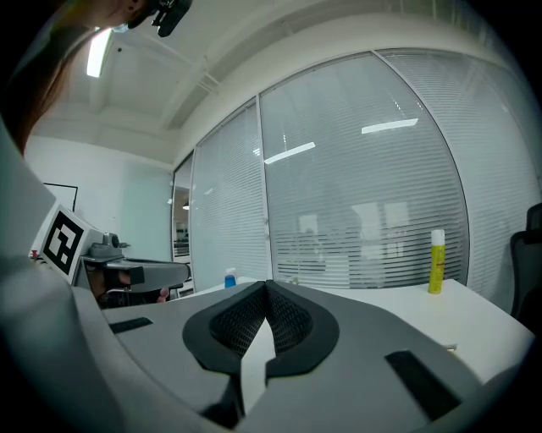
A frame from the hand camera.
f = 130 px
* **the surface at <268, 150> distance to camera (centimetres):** 79.6
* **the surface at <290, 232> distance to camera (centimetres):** 68.6
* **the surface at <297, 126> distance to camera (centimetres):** 69.1
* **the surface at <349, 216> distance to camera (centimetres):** 52.7
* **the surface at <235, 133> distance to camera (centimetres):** 100.8
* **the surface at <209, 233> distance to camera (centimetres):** 107.4
